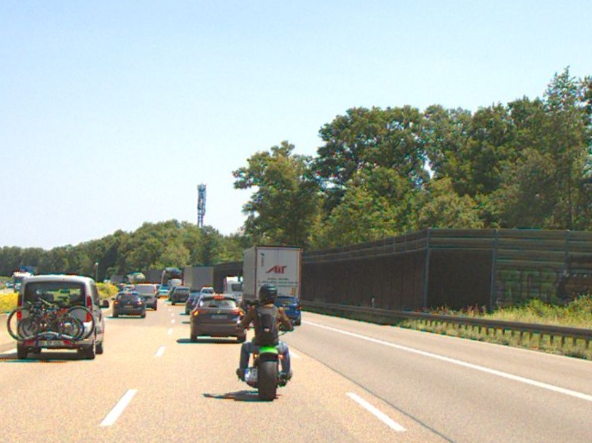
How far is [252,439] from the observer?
1495 cm

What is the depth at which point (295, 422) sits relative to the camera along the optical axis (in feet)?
55.9

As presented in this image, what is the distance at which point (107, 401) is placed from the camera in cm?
1970

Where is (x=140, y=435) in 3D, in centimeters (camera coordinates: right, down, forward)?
(-170, 224, 1512)

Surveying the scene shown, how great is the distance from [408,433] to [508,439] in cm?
118

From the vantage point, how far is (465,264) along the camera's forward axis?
71.2 meters

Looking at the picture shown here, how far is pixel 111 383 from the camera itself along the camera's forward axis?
934 inches

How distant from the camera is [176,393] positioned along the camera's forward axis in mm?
21615

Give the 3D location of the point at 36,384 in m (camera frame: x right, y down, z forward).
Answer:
(-4.40, 2.63, 23.40)

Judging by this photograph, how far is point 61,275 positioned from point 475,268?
4257cm

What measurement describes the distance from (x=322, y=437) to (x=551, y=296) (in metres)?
54.2

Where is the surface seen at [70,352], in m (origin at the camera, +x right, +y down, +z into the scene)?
(-4.96, 2.74, 30.36)

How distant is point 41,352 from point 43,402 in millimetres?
9975

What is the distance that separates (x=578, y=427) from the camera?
1699 cm

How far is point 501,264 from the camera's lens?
70.0 meters

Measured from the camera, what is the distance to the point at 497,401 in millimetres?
20781
